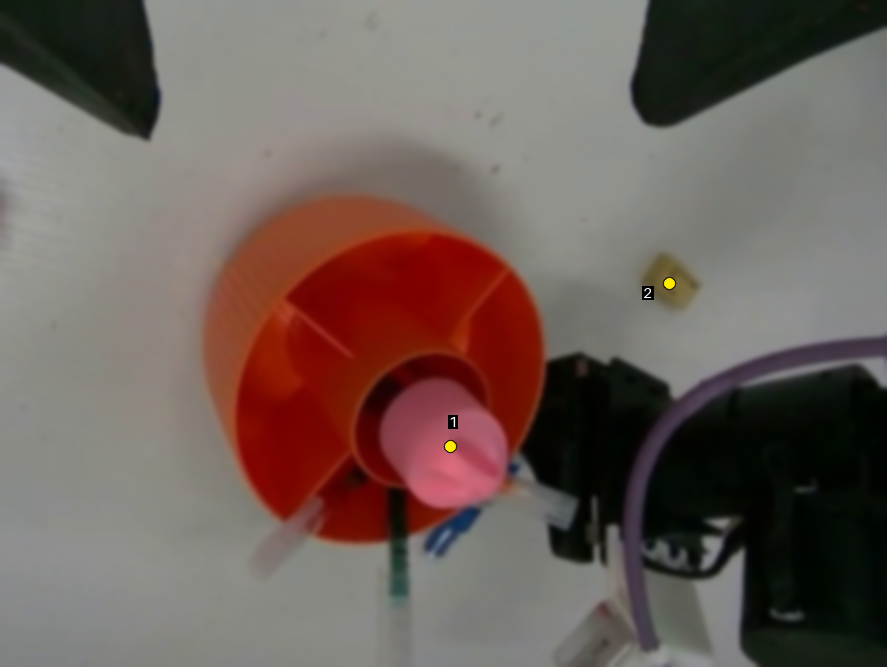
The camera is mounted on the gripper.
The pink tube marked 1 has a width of 4.1 centimetres.
